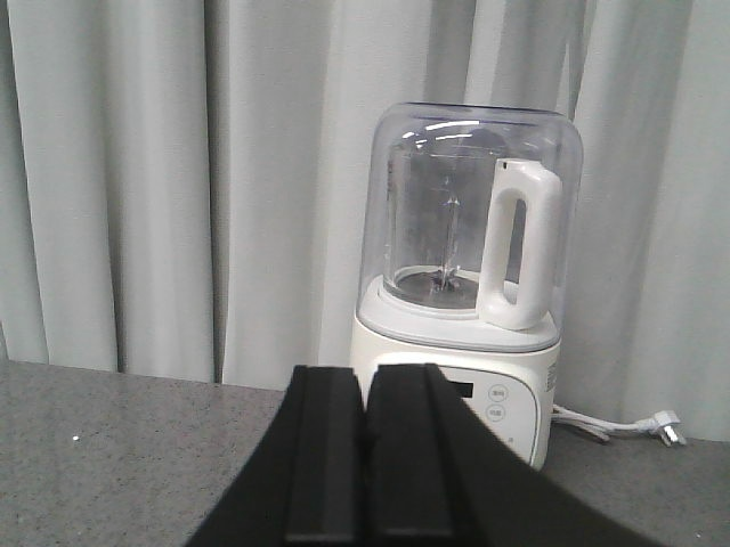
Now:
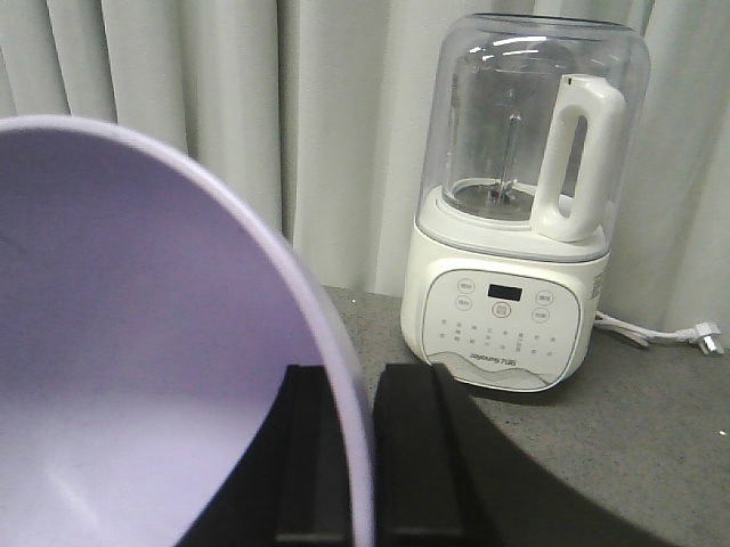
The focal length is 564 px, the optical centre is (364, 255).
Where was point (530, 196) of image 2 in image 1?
[475, 283]
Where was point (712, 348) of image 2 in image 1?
[673, 438]
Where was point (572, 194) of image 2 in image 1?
[516, 280]
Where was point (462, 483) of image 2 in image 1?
on the gripper
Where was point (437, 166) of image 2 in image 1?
[376, 254]
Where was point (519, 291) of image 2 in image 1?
[470, 386]
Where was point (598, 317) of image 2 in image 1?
[555, 410]
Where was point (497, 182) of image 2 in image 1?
[440, 270]
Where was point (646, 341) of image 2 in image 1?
[606, 434]
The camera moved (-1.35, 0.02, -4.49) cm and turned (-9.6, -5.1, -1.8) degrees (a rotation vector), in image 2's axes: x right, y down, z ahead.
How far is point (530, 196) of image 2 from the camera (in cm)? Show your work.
Match in image 1: (475, 283)
Lens distortion: small
Without the rotation = (475, 283) rotated by (9.6, 5.1, 1.8) degrees = (530, 192)
Parallax in y = 192 - 196 = -4 px, too small to triangulate
Depth by eye ≈ 57.8 cm
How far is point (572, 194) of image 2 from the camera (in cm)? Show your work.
Match in image 1: (516, 280)
Lens distortion: small
Without the rotation = (516, 280) rotated by (9.6, 5.1, 1.8) degrees = (573, 190)
Parallax in y = 190 - 194 = -4 px, too small to triangulate
Depth by eye ≈ 55.9 cm
